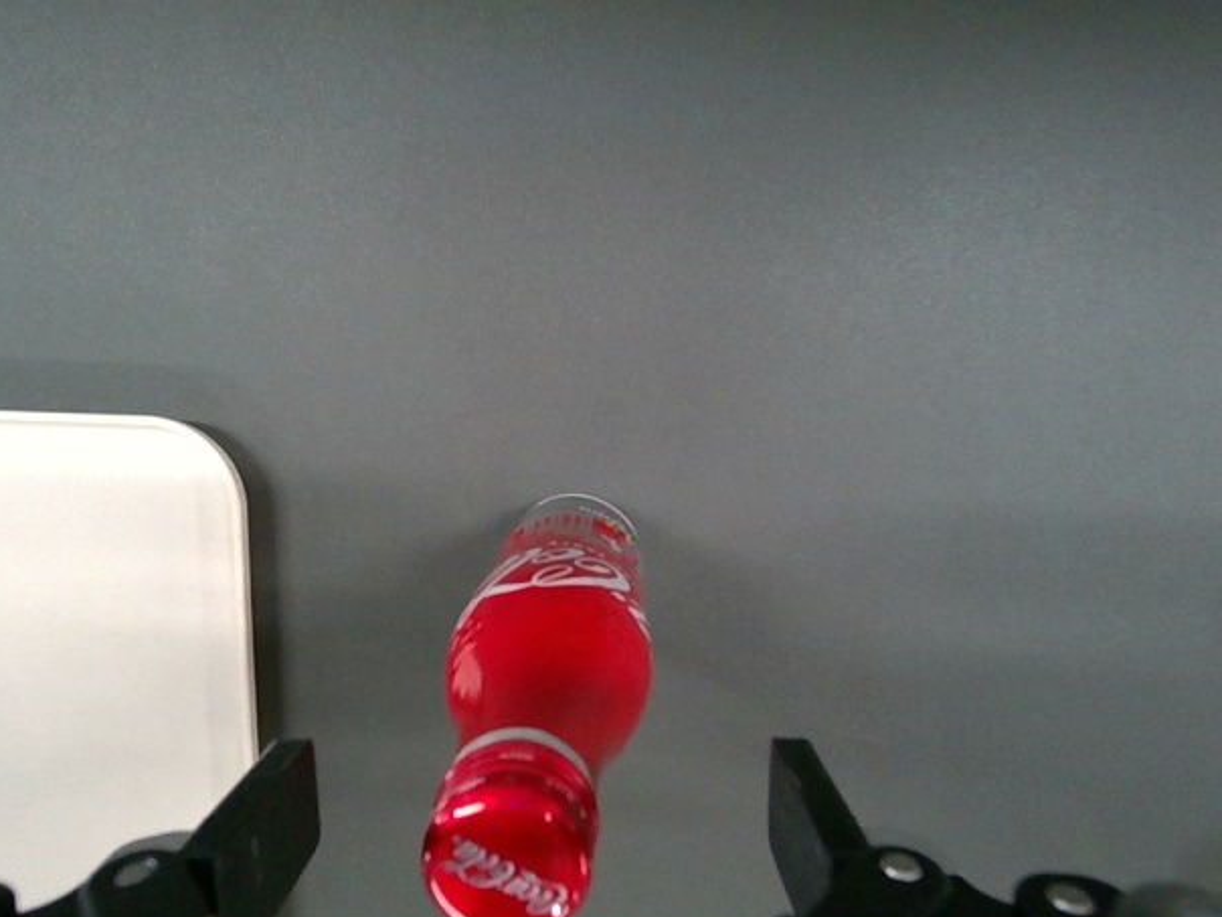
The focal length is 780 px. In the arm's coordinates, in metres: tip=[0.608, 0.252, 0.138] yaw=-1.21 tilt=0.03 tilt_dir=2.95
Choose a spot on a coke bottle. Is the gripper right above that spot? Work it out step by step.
Coke bottle: pixel (535, 745)
Spot straight below the gripper: (534, 754)
Offset right in the picture ≈ 0.002 m
Offset up in the picture ≈ 0.010 m
Picture right, in the arm's axes = (cos(yaw), sin(yaw)) = (cos(-1.21), sin(-1.21)) = (0.353, -0.936)
Picture up, in the arm's axes = (-sin(yaw), cos(yaw)) = (0.936, 0.353)
Move = offset right · picture right + offset up · picture up = 0.002 · (0.353, -0.936) + 0.010 · (0.936, 0.353) = (0.010, 0.002) m
New position = tip + move = (0.608, 0.252) + (0.010, 0.002) = (0.618, 0.254) m
Distance to move = √(0.010² + 0.002²) = 0.010 m
Lined up (within 0.02 m)? 0.010 < 0.02, so yes
